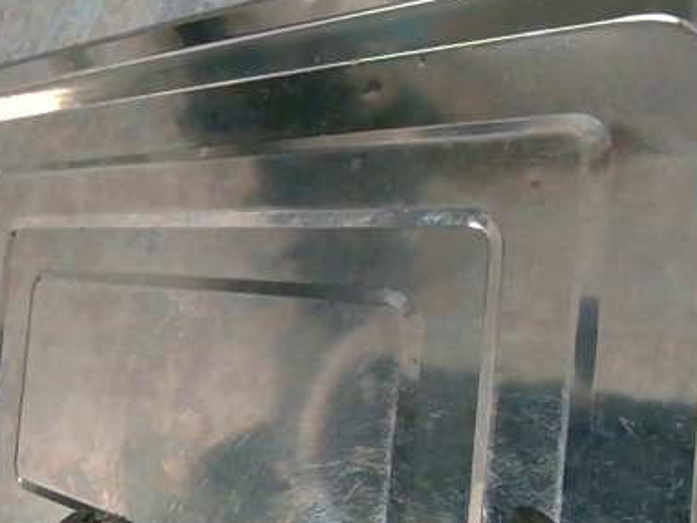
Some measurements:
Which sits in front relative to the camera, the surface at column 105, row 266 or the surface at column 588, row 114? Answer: The surface at column 588, row 114.
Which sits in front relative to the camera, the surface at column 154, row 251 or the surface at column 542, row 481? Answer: The surface at column 542, row 481.
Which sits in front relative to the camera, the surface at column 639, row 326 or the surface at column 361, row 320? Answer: The surface at column 639, row 326.
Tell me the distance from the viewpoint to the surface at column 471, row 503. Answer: About 17.6 cm.
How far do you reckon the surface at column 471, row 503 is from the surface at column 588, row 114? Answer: About 9.7 cm.
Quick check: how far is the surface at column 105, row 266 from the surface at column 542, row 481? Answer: About 17.2 cm.
